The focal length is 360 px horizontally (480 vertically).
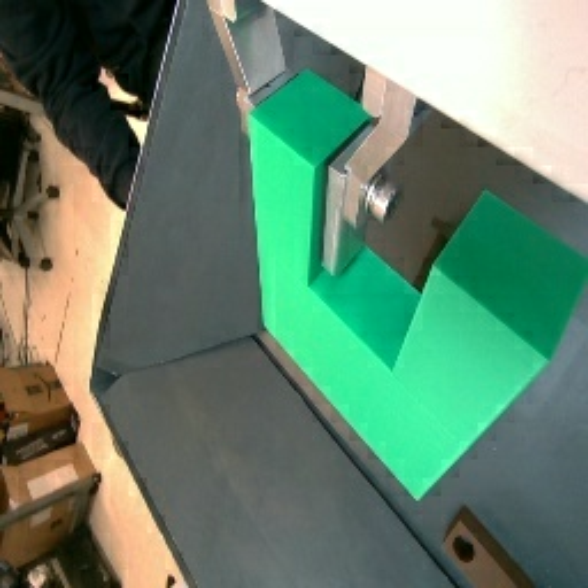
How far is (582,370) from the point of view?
31.5 centimetres

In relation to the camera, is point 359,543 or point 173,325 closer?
point 359,543

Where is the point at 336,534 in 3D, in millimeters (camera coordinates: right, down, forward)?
(55, 204, 403)

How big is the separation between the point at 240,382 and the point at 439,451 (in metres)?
0.39

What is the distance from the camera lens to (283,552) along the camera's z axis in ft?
1.31

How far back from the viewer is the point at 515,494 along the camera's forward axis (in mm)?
346

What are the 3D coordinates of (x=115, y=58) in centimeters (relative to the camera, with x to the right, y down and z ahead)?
(-38.9, -40.0, 80.5)

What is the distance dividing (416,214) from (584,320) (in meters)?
0.17

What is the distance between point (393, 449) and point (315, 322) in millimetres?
51

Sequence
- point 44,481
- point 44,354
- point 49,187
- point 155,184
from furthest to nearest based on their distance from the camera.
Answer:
point 44,354 > point 49,187 > point 44,481 > point 155,184

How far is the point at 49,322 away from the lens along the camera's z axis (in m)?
2.41

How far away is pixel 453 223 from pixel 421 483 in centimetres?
27.9

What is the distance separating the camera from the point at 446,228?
37.4 centimetres

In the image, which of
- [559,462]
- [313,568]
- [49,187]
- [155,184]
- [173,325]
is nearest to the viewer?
[559,462]

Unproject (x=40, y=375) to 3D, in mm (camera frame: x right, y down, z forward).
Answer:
(-1666, 415, 2392)

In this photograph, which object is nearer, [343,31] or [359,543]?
[343,31]

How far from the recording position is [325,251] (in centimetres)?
13.2

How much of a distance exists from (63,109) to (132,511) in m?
1.72

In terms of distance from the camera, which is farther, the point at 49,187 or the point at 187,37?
the point at 49,187

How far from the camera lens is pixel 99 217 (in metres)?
1.97

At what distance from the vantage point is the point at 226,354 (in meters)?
0.52

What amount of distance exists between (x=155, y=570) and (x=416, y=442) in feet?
6.87

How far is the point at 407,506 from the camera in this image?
1.333ft
